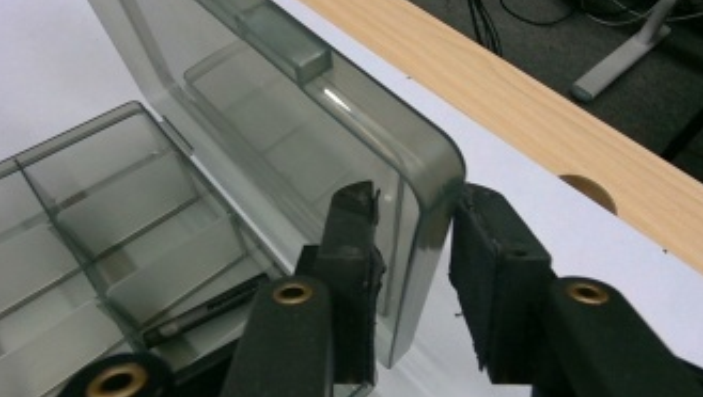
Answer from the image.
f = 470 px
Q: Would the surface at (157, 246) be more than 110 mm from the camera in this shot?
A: yes
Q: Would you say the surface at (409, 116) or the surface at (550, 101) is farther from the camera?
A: the surface at (550, 101)
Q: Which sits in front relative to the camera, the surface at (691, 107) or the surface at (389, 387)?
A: the surface at (389, 387)
